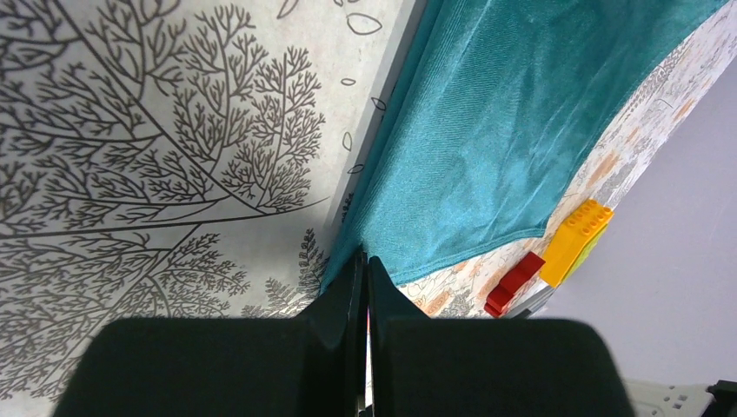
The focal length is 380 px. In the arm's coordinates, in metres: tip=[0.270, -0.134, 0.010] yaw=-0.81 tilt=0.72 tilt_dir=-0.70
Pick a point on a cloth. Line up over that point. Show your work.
Cloth: pixel (528, 69)
Where the gripper would land: (362, 257)
Gap right in the picture ≈ 0.089 m
Gap up in the picture ≈ 0.051 m
Picture right, in the arm's axes = (cos(yaw), sin(yaw)) = (cos(-0.81), sin(-0.81)) = (0.689, -0.724)
Picture up, in the arm's axes = (-sin(yaw), cos(yaw)) = (0.724, 0.689)
Move = gap right * picture right + gap up * picture up = 0.089 * (0.689, -0.724) + 0.051 * (0.724, 0.689) = (0.098, -0.029) m
Goal = tip + move = (0.270, -0.134) + (0.098, -0.029) = (0.368, -0.163) m
Distance to move = sqrt(0.098^2 + (-0.029)^2) = 0.102 m
Lined up before the move (within 0.02 m)? 0.102 >= 0.02, so no
